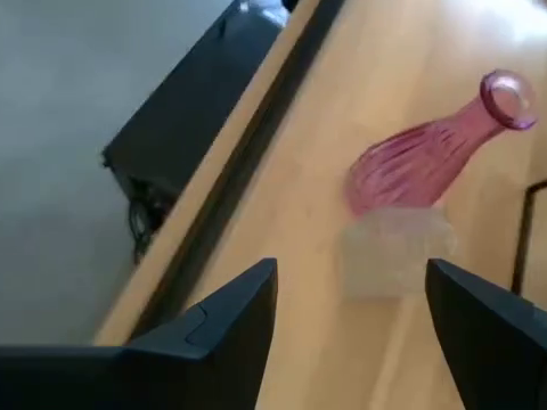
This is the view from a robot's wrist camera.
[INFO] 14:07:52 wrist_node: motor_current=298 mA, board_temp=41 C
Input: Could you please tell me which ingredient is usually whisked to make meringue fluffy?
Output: Egg whites
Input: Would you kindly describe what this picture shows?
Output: A pink glass vase lies on its side by a pale, translucent square on a light wooden surface, with black gripper fingers in front and a dark boxy object on the grey floor beyond.
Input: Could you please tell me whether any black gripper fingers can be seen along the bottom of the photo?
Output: Yes, two black gripper fingers can be seen along the bottom.
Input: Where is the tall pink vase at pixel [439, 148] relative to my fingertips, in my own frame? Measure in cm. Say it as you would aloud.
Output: Right six centimetres, then up one centimetre, then forward twelve centimetres
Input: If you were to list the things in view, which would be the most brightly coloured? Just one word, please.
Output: Vase
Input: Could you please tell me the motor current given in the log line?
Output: The motor current is 298 mA.
